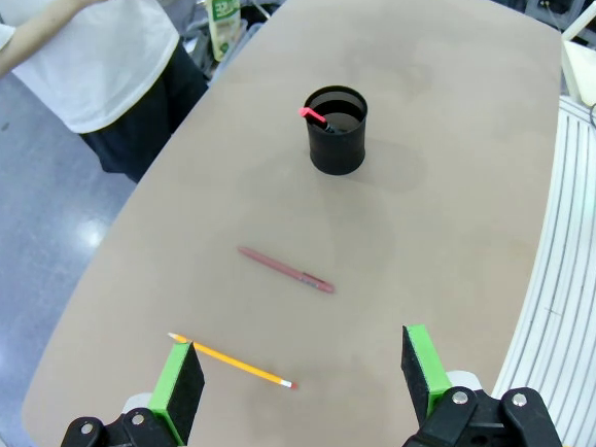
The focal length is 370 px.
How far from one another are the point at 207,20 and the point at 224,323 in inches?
76.92

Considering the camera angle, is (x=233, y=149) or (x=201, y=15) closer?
(x=233, y=149)

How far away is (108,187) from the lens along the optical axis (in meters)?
1.76

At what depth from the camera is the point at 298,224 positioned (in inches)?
20.37

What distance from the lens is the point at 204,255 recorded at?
51.4cm

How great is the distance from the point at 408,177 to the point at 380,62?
9.71 inches

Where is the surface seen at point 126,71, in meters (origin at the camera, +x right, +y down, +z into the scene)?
(-0.338, -0.304, 0.646)

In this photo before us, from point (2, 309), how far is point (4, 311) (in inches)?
1.09

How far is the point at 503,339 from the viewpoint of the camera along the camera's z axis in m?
0.42

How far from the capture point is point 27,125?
2.13 m

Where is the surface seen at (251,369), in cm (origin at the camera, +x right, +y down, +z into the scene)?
(-5.8, 18.1, 43.9)

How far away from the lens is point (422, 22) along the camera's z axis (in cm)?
66.4

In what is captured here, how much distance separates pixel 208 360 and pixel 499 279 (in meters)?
0.40

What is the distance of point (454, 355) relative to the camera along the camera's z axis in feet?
1.38

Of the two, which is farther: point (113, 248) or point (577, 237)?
point (577, 237)

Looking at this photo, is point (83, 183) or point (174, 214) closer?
point (174, 214)

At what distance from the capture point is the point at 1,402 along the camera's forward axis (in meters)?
1.36
